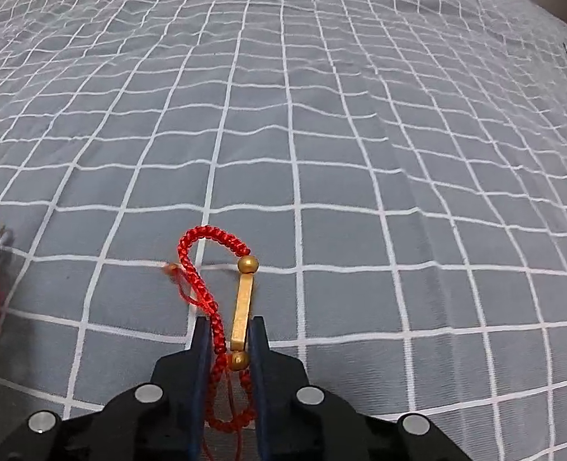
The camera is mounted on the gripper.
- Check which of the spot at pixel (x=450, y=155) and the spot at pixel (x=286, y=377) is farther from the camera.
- the spot at pixel (x=450, y=155)
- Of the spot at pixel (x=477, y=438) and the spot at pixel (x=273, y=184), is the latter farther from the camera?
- yep
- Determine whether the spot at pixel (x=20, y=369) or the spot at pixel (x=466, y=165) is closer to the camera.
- the spot at pixel (x=20, y=369)
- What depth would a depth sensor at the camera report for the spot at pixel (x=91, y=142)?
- around 22 centimeters
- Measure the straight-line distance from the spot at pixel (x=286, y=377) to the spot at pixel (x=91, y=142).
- around 22 centimeters
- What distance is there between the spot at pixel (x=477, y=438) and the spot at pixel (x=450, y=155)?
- around 20 centimeters
